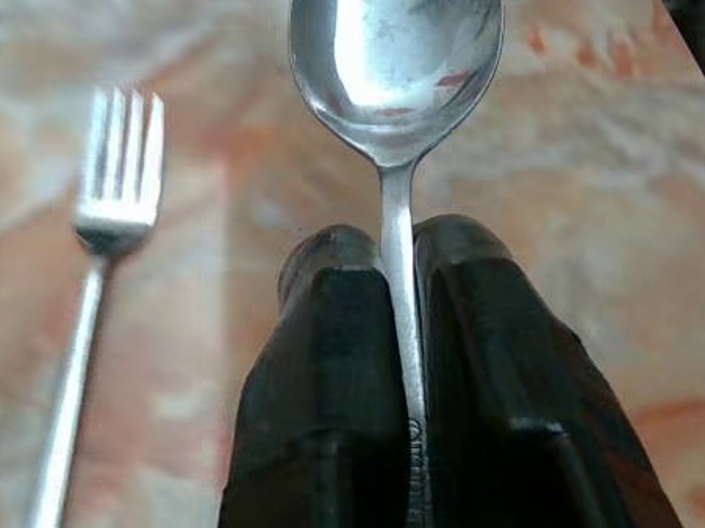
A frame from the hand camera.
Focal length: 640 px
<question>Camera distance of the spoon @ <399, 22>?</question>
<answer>Approx. 119 mm.</answer>
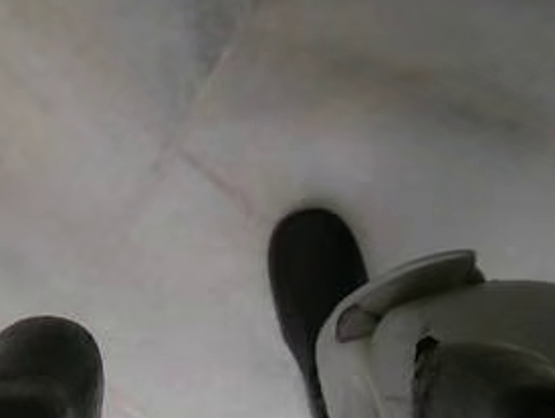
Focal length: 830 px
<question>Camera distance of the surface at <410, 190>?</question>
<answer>Approx. 636 mm.</answer>
